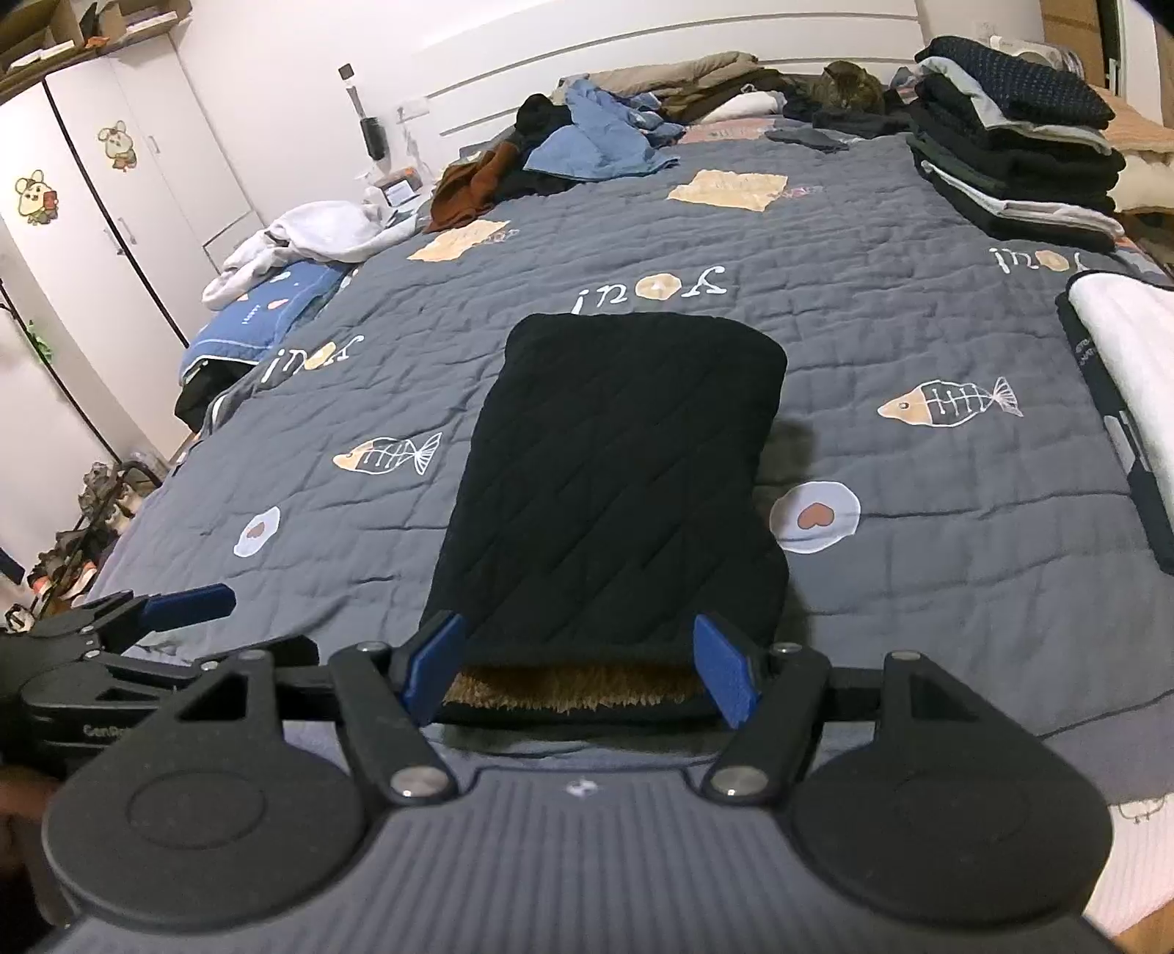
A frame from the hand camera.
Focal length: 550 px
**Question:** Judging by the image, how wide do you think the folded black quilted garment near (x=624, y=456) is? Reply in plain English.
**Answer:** To fit around the folded black quilted garment near (x=624, y=456), the fingers should spread 19.7 cm.

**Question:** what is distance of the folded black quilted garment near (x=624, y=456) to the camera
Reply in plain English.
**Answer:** The folded black quilted garment near (x=624, y=456) is at a depth of 33.1 cm.

